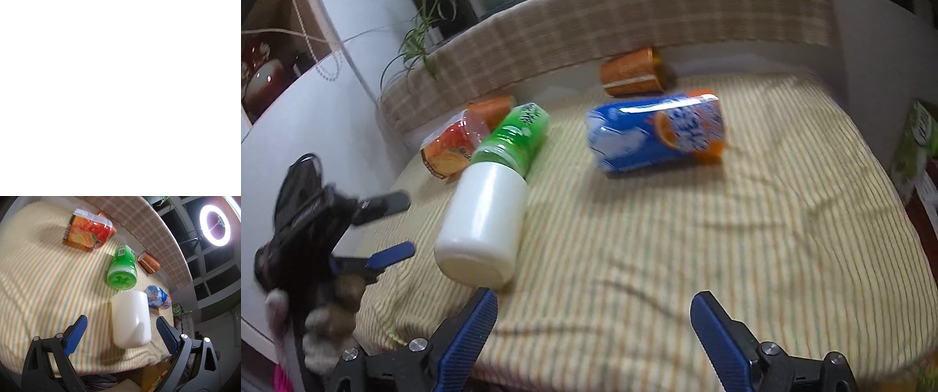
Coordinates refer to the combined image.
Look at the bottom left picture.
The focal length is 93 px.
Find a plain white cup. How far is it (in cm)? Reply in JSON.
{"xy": [131, 318], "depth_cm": 14.0}
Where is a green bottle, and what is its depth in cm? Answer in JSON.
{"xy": [122, 268], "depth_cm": 17.8}
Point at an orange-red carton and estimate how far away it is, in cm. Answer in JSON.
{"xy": [89, 231], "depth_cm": 14.9}
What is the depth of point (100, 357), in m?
0.13
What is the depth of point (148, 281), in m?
0.38
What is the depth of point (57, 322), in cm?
11.1
